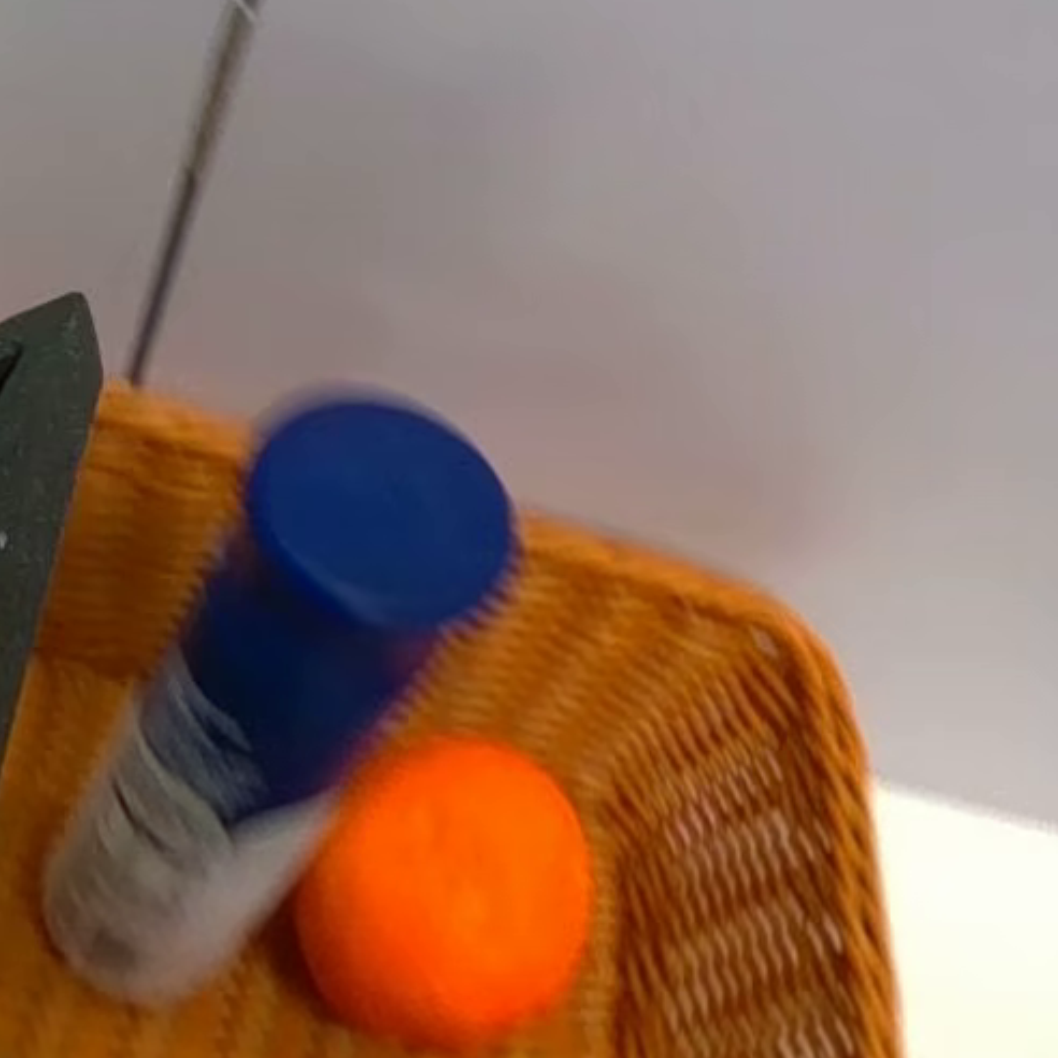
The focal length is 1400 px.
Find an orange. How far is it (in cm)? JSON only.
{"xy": [448, 889], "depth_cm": 31.7}
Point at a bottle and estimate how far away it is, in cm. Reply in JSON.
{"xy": [308, 626], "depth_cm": 22.9}
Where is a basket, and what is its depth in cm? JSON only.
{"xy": [738, 818], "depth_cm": 39.0}
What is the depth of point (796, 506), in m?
0.391
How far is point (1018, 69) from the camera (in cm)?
28.8
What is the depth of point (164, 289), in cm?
34.6
